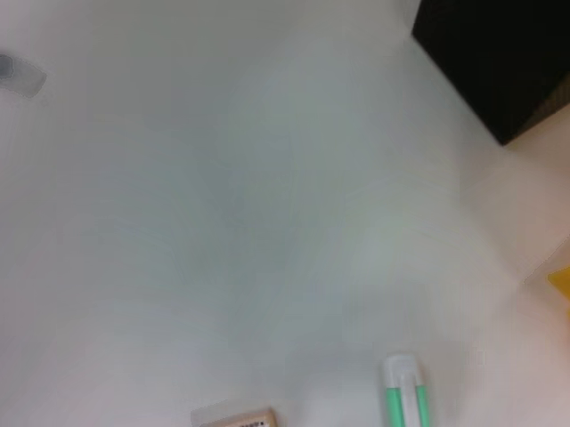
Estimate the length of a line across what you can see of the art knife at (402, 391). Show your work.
Actual size ~ 1.5 cm
Endpoints: (386, 393), (425, 389)
Size in the image = sqrt((425 - 386)**2 + (393 - 389)**2) = 39 px
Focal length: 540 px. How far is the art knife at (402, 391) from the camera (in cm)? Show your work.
Distance = focal length * actual size / size in the image = 540 * 1.5 / 39 = 20.8 cm
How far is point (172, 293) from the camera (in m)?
0.231
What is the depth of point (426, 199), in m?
0.239
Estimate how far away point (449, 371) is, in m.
0.220
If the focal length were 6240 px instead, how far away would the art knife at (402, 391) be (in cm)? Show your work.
Distance = focal length * actual size / size in the image = 6240 * 1.5 / 39 = 240.0 cm
